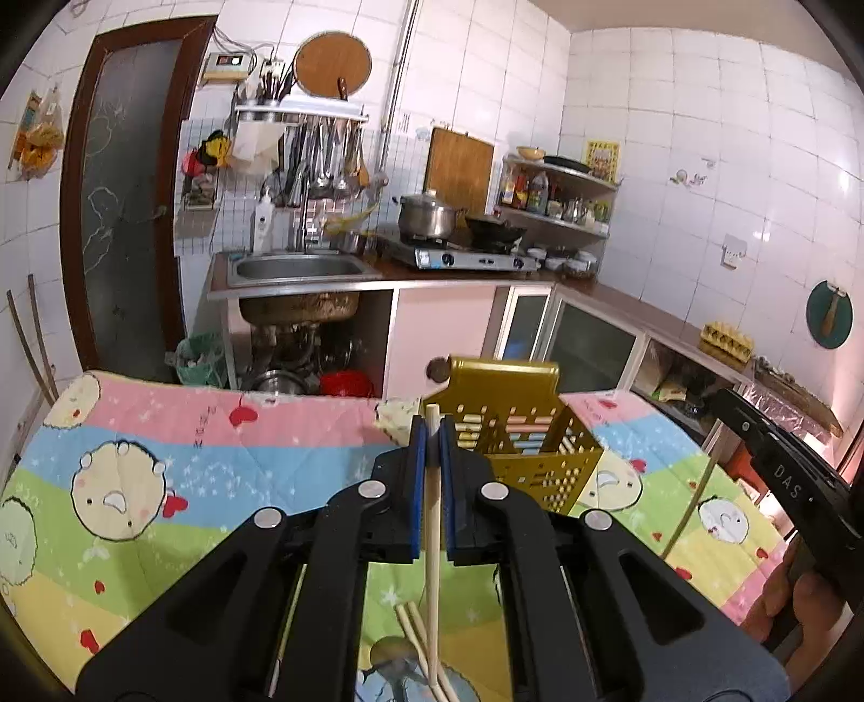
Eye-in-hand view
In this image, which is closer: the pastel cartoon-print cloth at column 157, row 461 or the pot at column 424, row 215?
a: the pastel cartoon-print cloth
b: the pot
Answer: a
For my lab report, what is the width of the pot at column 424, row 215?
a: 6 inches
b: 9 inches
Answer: b
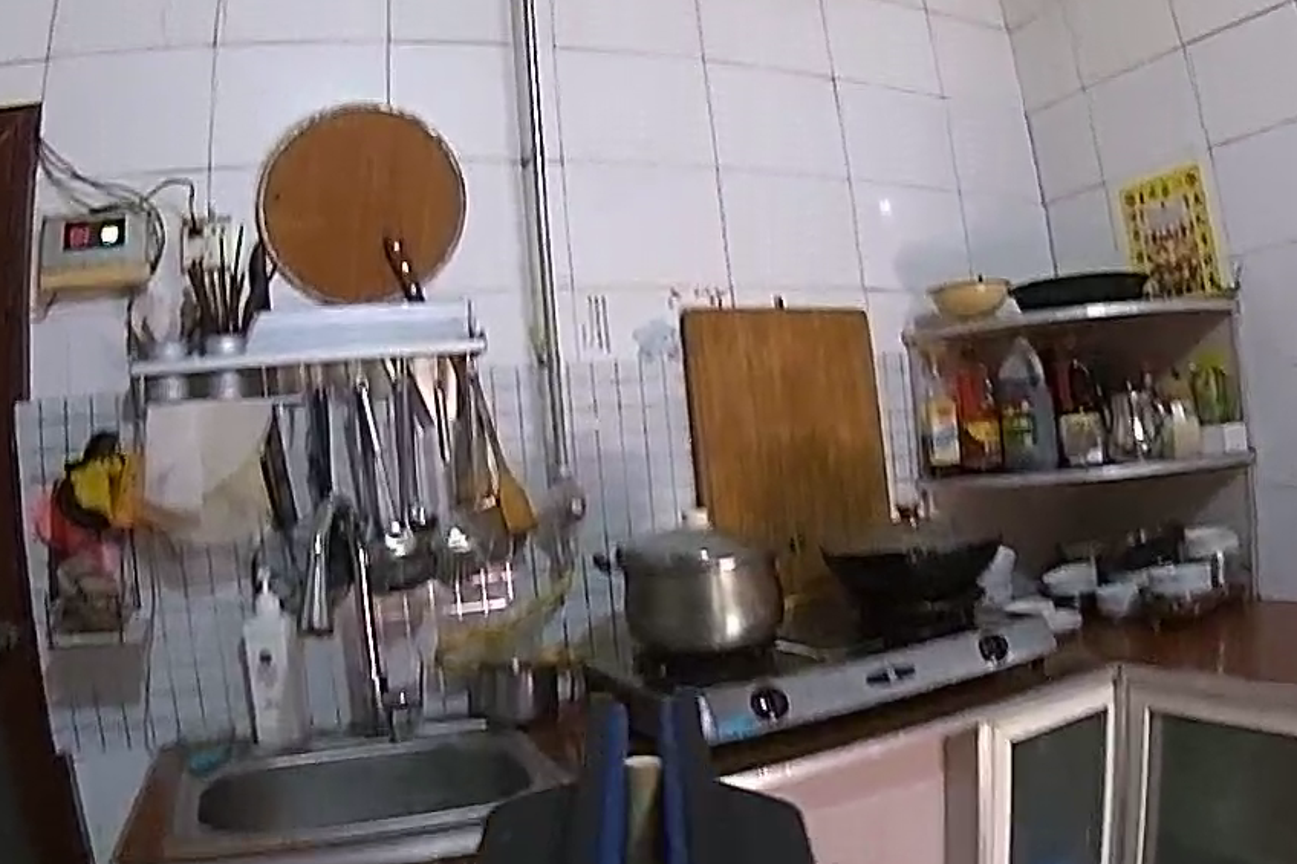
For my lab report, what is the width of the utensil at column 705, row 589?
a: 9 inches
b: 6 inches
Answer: a
